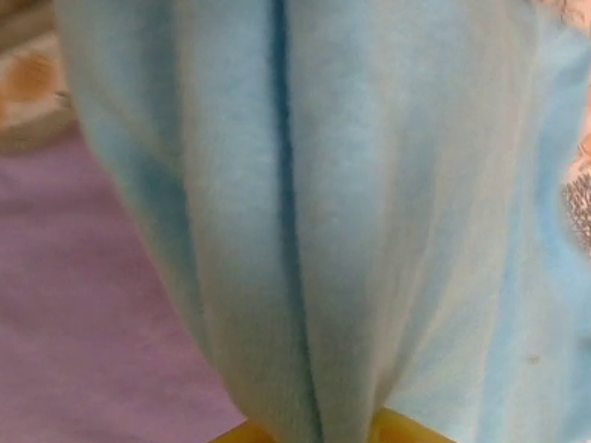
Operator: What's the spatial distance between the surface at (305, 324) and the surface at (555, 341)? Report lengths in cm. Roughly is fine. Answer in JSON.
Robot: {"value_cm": 23}
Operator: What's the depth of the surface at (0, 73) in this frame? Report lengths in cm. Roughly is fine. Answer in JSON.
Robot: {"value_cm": 34}
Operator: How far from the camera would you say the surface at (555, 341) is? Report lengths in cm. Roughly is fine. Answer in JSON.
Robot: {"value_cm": 26}
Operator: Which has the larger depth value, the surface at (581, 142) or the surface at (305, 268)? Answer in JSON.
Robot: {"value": "surface at (581, 142)"}
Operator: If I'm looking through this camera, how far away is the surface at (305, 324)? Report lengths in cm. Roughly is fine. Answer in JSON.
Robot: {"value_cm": 7}
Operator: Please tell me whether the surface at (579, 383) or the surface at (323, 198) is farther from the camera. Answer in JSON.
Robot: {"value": "surface at (579, 383)"}
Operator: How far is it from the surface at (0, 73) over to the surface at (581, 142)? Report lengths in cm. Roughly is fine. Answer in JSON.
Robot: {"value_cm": 32}
